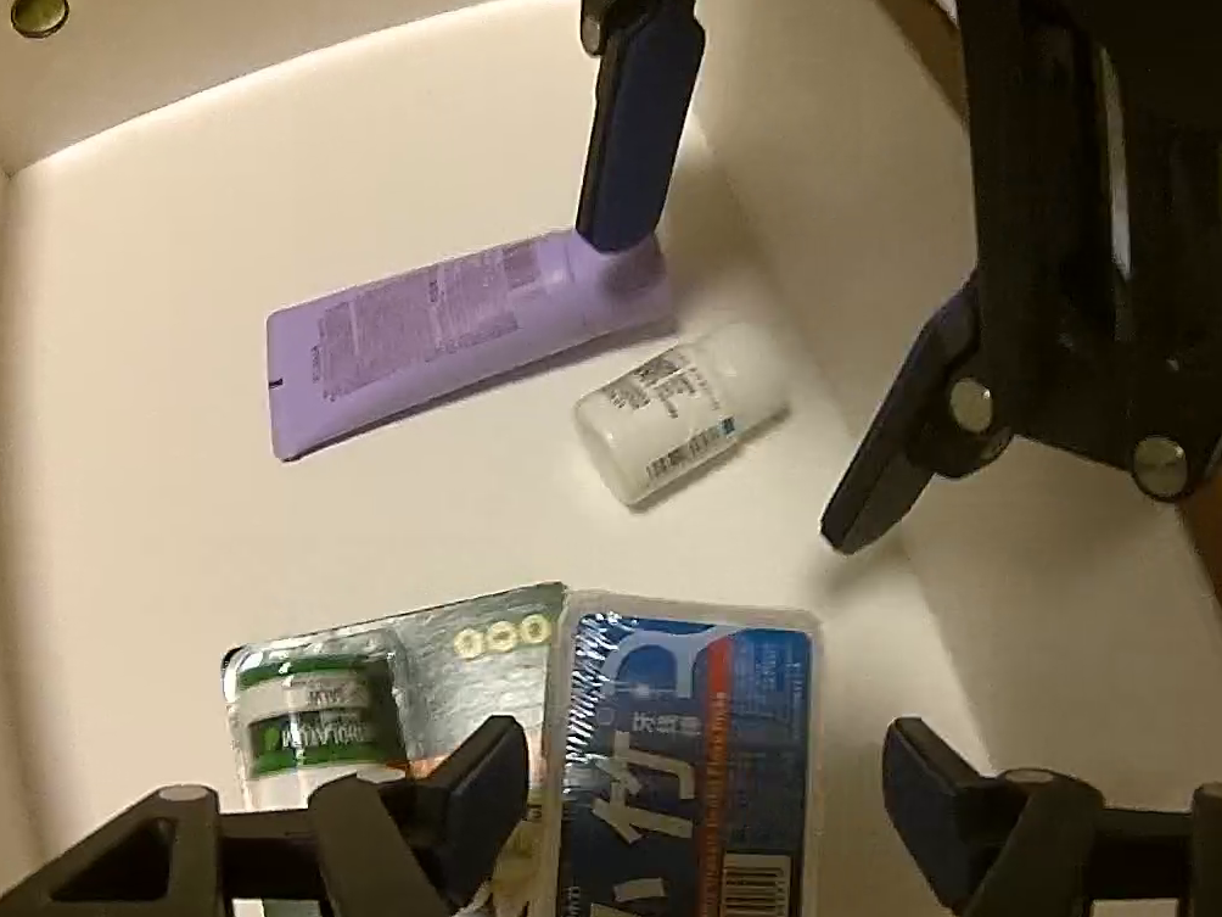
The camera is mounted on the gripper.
Operator: So how far away from us is the purple tube @ (436, 335) in this picture, in cm?
Robot: 21.4 cm
Operator: Along whichever side is longest, how long is the small white bottle @ (677, 414), in cm?
Robot: 5.3 cm
Operator: which one closer to camera, the small jar @ (324, 711) or the small white bottle @ (677, 414)?
Robot: the small jar
Operator: Guess how far the round metal fitting @ (38, 12) is from the lens. I need it in cm.
Robot: 18.9 cm
Operator: What distance separates the blue plastic case @ (690, 773) from the camera, in cm?
Robot: 17.1 cm
